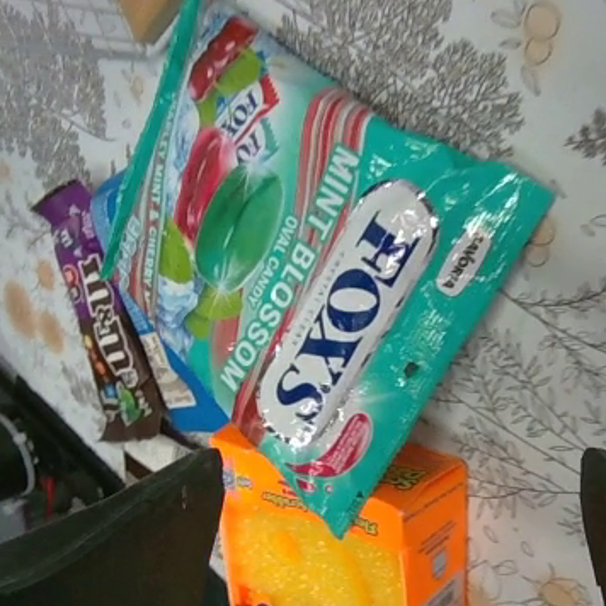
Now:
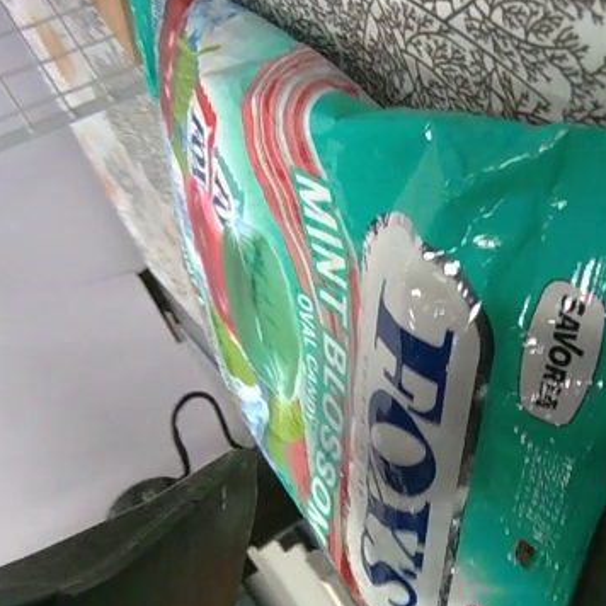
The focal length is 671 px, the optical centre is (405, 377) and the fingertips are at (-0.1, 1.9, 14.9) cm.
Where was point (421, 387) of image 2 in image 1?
[388, 265]
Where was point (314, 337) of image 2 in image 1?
[285, 245]
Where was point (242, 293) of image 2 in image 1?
[226, 211]
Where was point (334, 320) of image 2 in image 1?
[313, 235]
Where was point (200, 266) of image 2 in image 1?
[176, 189]
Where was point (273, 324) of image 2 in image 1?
[246, 234]
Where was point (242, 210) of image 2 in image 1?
[268, 157]
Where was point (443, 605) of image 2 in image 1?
[335, 415]
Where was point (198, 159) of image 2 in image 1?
[236, 119]
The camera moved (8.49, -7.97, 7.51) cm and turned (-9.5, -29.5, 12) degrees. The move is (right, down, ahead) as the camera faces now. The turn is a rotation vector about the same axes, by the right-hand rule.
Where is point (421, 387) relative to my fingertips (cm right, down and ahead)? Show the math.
In image 1: (388, 265)
Lens distortion: small
Corrected for the turn = (388, 265) rotated by (9.5, 29.5, -12) degrees = (726, 89)
Parallax in x = 726 - 421 = 305 px
Pixels from centre = 726 - 405 = 321 px
Depth = (focal length * move right - pixels from centre * move ahead) / parallax = (671 * 8.49 - 321 * 7.51) / 305 = (5696.79 - 2410.71) / 305 = 3286.08 / 305 = 10.8 cm
Right of the camera = (x - centre x) * depth / focal length = (421 - 405) * 10.8 / 671 = 0.3 cm
Down from the camera = (y - centre y) * depth / focal length = (387 - 377) * 10.8 / 671 = 0.2 cm
Offset = (right, down, depth) - fingertips = (0.3, 0.2, 10.8) - (-0.1, 1.9, 14.9) = (0.4, -1.7, -4.1) cm
Would the fingertips close on that exact spot? no
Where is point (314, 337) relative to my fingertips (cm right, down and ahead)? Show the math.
In image 1: (285, 245)
Lens distortion: small
Corrected for the turn = (285, 245) rotated by (9.5, 29.5, -12) degrees = (601, 109)
Parallax in x = 601 - 314 = 287 px
Pixels from centre = 601 - 405 = 196 px
Depth = (focal length * move right - pixels from centre * move ahead) / parallax = (671 * 8.49 - 196 * 7.51) / 287 = (5696.79 - 1471.96) / 287 = 4224.83 / 287 = 14.7 cm
Right of the camera = (x - centre x) * depth / focal length = (314 - 405) * 14.7 / 671 = -2.0 cm
Down from the camera = (y - centre y) * depth / focal length = (337 - 377) * 14.7 / 671 = -0.9 cm
Offset = (right, down, depth) - fingertips = (-2.0, -0.9, 14.7) - (-0.1, 1.9, 14.9) = (-1.9, -2.8, -0.2) cm
Would the fingertips close on that exact spot? no
